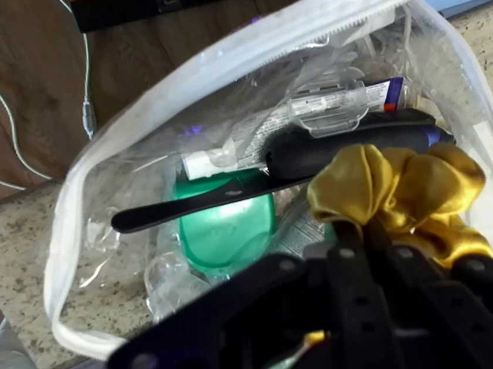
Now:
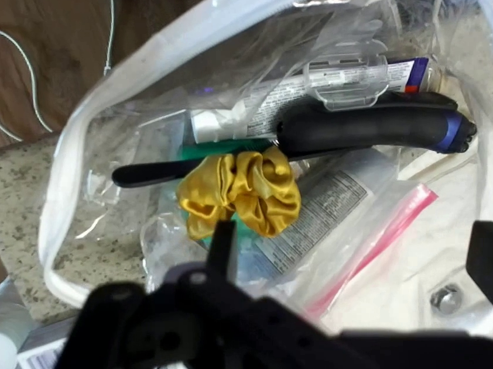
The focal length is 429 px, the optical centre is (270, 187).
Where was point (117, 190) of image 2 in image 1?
[117, 235]
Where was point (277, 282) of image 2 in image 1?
hidden
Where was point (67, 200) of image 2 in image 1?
[70, 252]
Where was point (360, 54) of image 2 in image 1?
[339, 80]
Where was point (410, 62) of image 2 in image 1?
[386, 83]
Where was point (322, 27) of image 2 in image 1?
[303, 65]
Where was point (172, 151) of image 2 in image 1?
[166, 191]
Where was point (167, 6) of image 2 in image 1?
[140, 37]
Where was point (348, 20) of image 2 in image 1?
[326, 56]
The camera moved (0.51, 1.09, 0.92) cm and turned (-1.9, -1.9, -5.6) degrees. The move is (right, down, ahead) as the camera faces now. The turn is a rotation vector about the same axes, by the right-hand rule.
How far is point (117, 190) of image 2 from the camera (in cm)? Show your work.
Same point in image 1: (117, 235)
Lens distortion: small
With the camera's turn undone = (117, 235) rotated by (1.9, 1.9, 5.6) degrees = (130, 206)
Disparity in y = 206 − 190 = 16 px
Pixels from centre = 206 − 187 = 19 px
Depth = (focal length × move down − pixels from centre × move ahead) / disparity = (429 × 1.09 − 19 × 0.92) / 16 = (467.61 − 17.48) / 16 = 450.13 / 16 = 28.1 cm
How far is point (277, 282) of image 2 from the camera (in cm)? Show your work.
Same point in image 1: hidden, so can't triangulate
Depth by eye ≈ 30.7 cm
